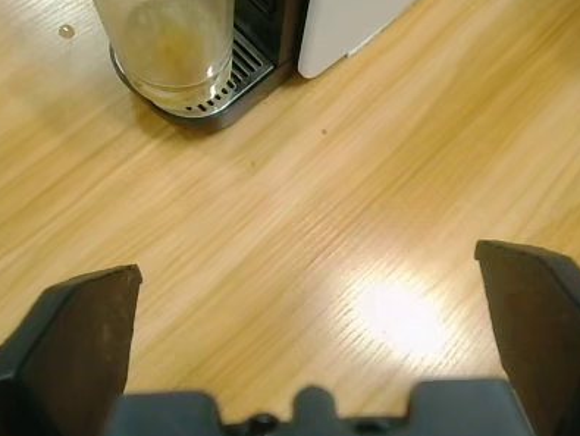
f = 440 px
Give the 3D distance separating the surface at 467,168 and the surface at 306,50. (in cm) About 13.8 cm
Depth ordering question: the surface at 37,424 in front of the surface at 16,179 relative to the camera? Yep
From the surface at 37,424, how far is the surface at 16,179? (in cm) About 23.9 cm
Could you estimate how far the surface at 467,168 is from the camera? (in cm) About 32.2 cm
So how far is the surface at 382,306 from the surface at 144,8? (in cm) About 20.2 cm
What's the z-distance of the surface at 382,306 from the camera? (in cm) About 27.5 cm
